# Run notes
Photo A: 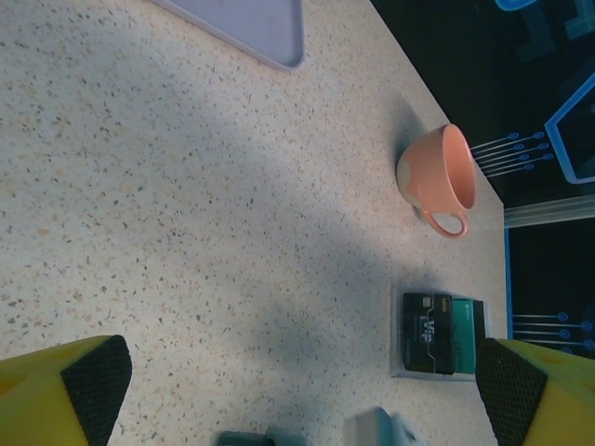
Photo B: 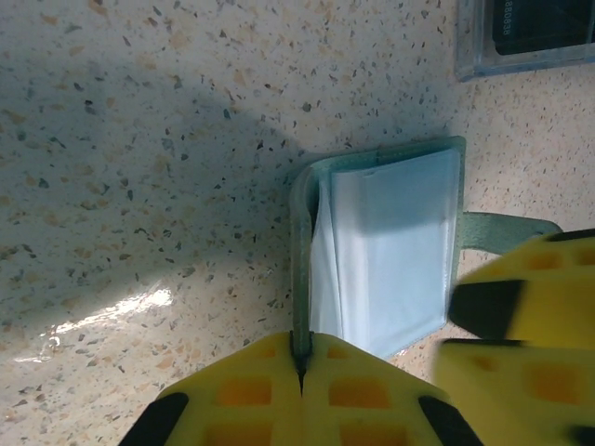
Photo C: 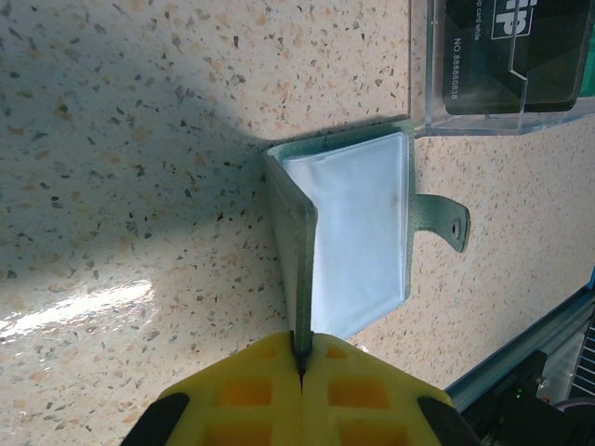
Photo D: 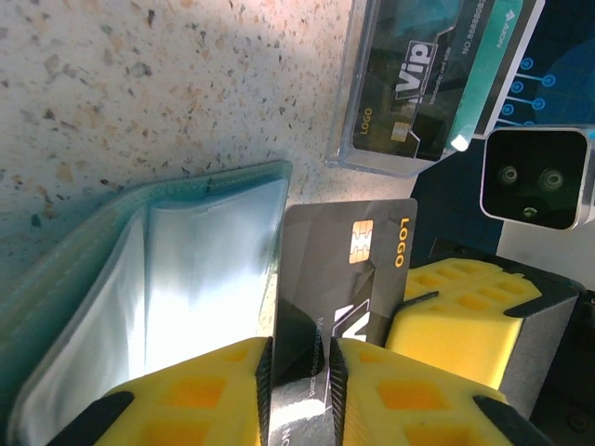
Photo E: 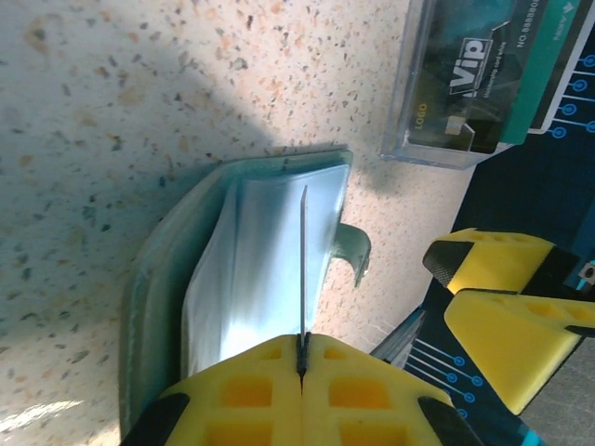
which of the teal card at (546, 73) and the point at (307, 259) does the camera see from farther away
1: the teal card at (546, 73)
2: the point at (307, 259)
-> 1
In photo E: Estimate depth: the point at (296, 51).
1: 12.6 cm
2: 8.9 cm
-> 1
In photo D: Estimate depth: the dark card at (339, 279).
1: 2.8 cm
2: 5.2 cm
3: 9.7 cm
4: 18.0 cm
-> 3
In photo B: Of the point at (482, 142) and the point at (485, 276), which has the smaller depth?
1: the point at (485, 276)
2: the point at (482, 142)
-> 1
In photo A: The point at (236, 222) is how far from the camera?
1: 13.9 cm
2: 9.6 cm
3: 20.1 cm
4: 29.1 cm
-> 4
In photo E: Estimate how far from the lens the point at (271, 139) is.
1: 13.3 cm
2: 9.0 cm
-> 1
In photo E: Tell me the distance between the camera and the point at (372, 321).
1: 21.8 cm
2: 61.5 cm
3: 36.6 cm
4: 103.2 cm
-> 3
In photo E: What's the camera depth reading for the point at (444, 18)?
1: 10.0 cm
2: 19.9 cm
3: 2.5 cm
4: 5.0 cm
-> 2
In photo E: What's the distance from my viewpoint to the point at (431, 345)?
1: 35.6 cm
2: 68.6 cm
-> 2
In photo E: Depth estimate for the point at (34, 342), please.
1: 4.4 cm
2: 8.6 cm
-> 2
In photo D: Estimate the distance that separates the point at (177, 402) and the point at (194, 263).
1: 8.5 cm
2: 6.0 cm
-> 2
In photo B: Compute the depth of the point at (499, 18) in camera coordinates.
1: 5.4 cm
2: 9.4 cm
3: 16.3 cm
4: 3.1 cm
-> 3
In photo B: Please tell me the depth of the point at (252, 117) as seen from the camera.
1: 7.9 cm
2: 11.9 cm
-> 2
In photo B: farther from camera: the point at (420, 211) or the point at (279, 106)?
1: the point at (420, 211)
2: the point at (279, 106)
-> 1
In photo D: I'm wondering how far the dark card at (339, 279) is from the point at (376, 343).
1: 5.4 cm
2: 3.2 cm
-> 2
